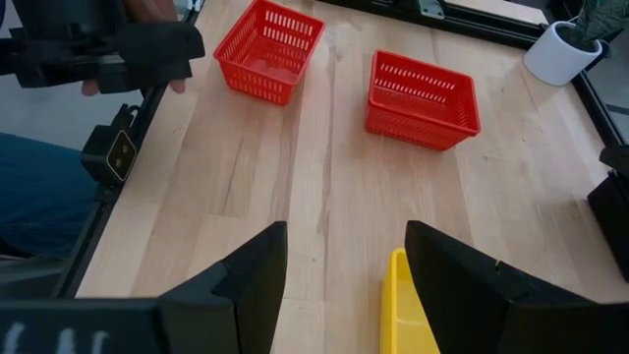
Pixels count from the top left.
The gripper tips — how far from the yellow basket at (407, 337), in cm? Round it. The yellow basket at (407, 337) lies roughly 26 cm from the fingertips.
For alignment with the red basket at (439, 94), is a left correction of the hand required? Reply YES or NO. NO
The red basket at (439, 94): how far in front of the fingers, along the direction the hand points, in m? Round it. Measured along the approach axis, the fingertips are short of the red basket at (439, 94) by 0.41 m.
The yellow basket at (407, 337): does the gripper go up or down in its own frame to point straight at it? For pointing at the yellow basket at (407, 337), the required vertical shift in gripper coordinates is down.
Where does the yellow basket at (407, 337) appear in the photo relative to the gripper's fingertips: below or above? The yellow basket at (407, 337) appears below the gripper's fingertips in the photo.
